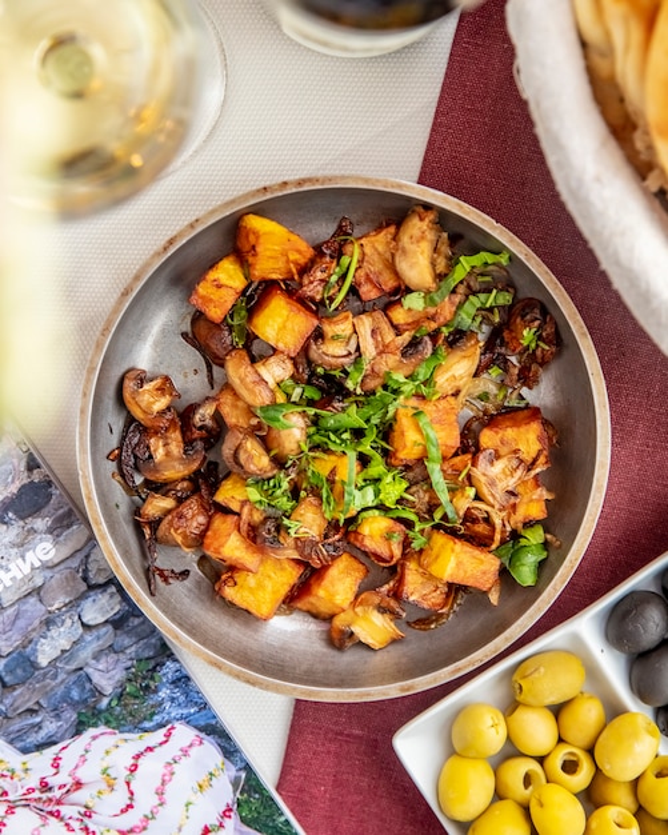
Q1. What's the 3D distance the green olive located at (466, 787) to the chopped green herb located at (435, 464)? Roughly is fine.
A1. 128 mm.

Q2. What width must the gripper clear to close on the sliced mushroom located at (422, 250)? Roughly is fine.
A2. 19 mm.

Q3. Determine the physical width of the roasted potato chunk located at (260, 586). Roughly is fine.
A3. 21 mm.

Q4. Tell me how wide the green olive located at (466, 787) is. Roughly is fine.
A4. 22 mm.

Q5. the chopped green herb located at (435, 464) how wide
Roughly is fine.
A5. 6 mm.

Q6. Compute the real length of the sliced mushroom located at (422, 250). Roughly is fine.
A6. 31 mm.

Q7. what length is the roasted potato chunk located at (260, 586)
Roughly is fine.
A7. 33 mm.

